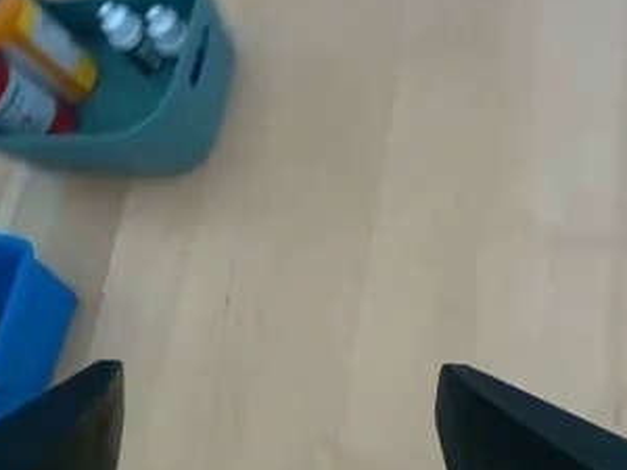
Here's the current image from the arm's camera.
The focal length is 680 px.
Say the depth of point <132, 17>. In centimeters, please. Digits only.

35.7

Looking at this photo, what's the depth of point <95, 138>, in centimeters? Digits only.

30.2

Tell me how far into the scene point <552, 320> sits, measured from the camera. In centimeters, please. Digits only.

27.4

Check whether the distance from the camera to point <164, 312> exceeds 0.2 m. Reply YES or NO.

YES

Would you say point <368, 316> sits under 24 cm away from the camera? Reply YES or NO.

NO

